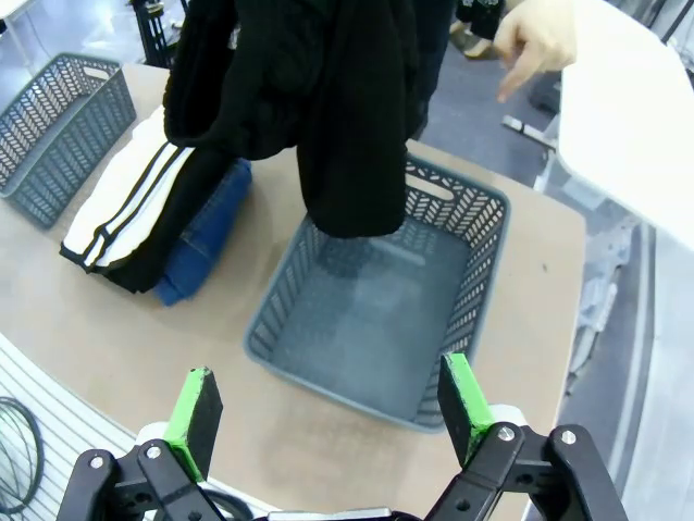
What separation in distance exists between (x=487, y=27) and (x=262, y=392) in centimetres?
240.8

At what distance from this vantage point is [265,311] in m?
0.41

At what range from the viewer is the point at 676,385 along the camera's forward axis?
1144mm

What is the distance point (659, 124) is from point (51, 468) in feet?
5.36

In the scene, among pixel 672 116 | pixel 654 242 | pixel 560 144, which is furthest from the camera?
pixel 654 242

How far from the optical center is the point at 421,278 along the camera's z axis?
54.5 cm

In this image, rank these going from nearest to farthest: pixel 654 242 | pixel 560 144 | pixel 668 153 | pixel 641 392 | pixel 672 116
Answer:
1. pixel 560 144
2. pixel 668 153
3. pixel 672 116
4. pixel 641 392
5. pixel 654 242

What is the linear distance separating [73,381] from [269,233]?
36.5cm

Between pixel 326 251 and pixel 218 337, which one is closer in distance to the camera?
pixel 218 337

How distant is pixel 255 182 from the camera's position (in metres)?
0.60

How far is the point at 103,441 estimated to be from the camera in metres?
0.42

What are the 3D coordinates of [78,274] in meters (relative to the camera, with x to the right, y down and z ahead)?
(-0.414, 0.020, 0.512)

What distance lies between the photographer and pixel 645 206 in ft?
2.19

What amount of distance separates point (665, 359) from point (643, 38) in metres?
1.34

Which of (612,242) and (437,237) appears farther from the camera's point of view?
(612,242)

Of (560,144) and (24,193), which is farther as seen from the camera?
(560,144)

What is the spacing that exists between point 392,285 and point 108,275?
0.38 m

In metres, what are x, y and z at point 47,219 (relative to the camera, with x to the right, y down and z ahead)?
(-0.499, -0.072, 0.522)

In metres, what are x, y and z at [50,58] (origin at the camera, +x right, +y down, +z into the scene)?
(-2.151, -1.488, 2.005)

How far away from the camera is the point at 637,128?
77.8 centimetres

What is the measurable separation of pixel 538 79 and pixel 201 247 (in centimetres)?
241.6

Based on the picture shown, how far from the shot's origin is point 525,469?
8.4 cm

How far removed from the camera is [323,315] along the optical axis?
1.690 feet
